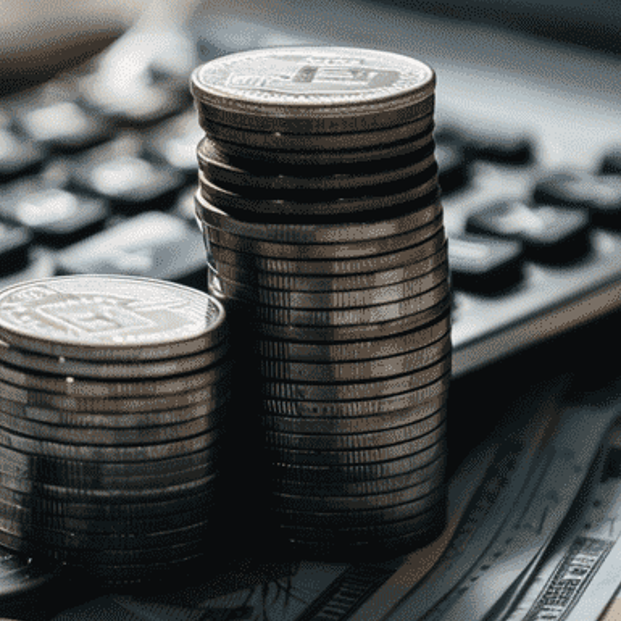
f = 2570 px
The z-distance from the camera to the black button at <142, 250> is 30 cm.
